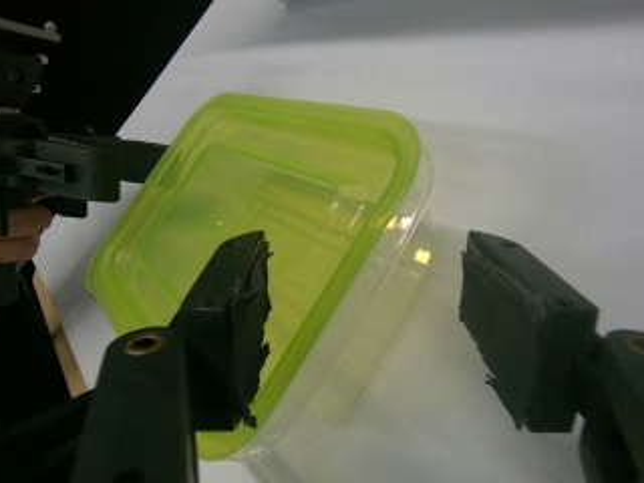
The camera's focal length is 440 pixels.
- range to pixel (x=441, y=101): 7.5 inches
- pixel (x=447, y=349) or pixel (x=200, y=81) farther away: pixel (x=200, y=81)
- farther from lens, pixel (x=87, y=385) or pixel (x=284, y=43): pixel (x=284, y=43)
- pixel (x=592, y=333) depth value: 2.7 inches
